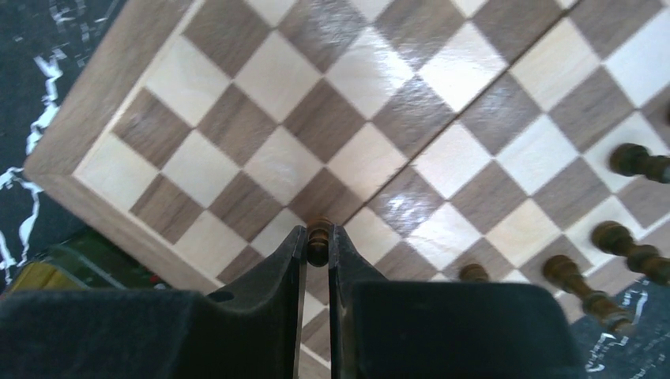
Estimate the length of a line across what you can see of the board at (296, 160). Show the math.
Actual size ~ 29.2 cm
Endpoints: (28, 160), (606, 160)
Size in the image = 606 - 28 = 578 px
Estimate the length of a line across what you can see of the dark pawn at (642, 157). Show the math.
Actual size ~ 1.3 cm
Endpoints: (639, 173), (644, 147)
Size in the image = sqrt((644 - 639)**2 + (173 - 147)**2) = 26 px
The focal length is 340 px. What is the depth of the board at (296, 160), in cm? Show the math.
Distance from the camera = focal length * actual size / size in the image = 340 * 29.2 / 578 = 17.2 cm
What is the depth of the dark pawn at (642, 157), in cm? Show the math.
Distance from the camera = focal length * actual size / size in the image = 340 * 1.3 / 26 = 17.0 cm
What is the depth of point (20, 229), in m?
0.216
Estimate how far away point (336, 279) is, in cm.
8.8
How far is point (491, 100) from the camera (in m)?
0.159
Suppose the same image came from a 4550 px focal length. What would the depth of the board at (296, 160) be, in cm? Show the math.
Distance from the camera = focal length * actual size / size in the image = 4550 * 29.2 / 578 = 229.9 cm
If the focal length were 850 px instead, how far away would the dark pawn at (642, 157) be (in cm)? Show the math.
Distance from the camera = focal length * actual size / size in the image = 850 * 1.3 / 26 = 42.5 cm
